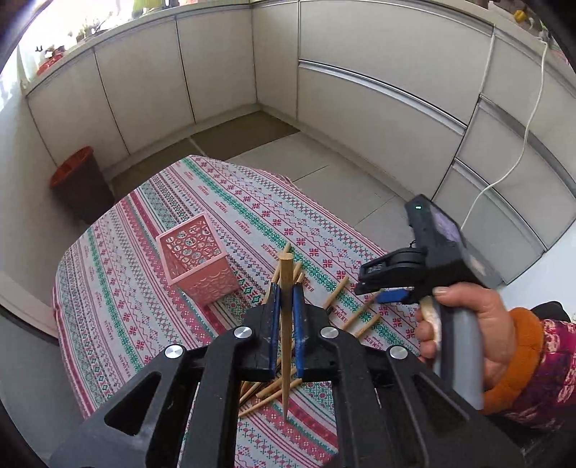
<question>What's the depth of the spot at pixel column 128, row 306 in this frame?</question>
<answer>28.5 cm</answer>
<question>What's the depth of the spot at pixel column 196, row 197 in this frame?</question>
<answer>42.8 cm</answer>
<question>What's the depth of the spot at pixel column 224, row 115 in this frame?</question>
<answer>111.7 cm</answer>
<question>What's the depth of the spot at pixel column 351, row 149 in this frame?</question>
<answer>83.7 cm</answer>
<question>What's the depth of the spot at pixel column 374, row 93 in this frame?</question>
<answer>59.1 cm</answer>
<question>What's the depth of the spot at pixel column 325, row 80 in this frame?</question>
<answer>70.8 cm</answer>
